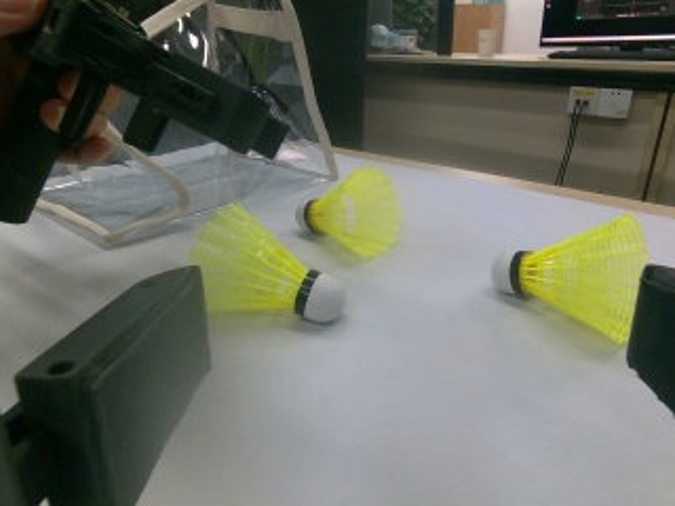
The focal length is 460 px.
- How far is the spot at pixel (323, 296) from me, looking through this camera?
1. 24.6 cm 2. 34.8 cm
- 1
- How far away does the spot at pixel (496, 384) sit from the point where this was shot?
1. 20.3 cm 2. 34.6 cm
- 1
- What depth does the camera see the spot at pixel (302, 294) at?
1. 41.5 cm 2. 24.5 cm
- 2
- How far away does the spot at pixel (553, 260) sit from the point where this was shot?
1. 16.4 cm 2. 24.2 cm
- 2
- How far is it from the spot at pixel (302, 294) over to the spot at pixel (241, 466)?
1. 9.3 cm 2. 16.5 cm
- 1
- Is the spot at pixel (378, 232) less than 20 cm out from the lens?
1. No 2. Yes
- 1
